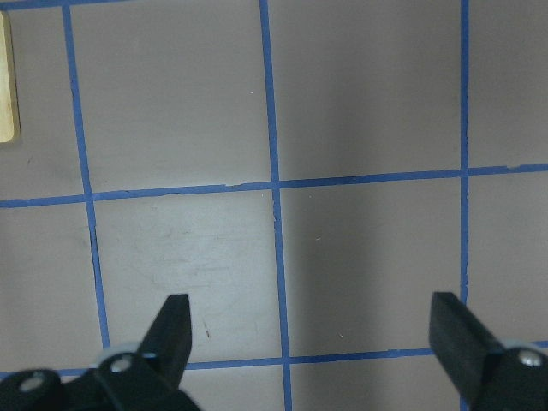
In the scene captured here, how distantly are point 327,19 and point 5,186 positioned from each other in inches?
17.54

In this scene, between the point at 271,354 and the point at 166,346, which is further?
the point at 271,354

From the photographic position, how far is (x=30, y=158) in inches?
19.44

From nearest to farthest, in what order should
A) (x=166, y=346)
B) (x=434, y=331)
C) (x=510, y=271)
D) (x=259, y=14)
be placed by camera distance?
(x=166, y=346), (x=434, y=331), (x=259, y=14), (x=510, y=271)

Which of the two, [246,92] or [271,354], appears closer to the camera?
[246,92]

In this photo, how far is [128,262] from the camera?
1.675ft

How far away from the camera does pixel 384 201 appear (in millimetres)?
501

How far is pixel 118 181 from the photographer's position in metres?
0.50

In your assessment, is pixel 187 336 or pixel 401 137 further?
pixel 401 137

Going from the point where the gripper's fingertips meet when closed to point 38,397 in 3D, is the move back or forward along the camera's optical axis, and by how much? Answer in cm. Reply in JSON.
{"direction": "back", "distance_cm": 7.2}

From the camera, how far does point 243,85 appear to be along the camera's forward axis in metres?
0.48

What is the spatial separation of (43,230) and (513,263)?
1.965ft

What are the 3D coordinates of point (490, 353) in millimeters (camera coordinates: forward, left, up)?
(106, -56, -40)

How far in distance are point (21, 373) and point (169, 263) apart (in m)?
0.42

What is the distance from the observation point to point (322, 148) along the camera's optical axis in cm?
49.3

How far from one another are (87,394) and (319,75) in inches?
17.55

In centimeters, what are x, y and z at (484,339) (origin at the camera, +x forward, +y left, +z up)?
(11.0, -5.6, -3.7)

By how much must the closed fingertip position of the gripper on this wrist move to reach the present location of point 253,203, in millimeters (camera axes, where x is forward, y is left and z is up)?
(342, 46, 40)

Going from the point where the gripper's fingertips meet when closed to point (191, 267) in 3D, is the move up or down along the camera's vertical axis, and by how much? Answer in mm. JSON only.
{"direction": "down", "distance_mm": 42}

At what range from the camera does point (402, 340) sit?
52.3 cm

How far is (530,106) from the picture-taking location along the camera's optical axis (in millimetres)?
487

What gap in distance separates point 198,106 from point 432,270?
14.11 inches

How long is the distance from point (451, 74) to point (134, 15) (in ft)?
1.26

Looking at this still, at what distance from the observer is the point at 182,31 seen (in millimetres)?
476

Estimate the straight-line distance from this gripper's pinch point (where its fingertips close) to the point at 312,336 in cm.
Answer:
38.9

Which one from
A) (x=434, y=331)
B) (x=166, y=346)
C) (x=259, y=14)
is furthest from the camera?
(x=259, y=14)

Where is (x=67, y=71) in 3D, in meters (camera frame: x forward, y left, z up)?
(0.481, 0.258, 0.160)
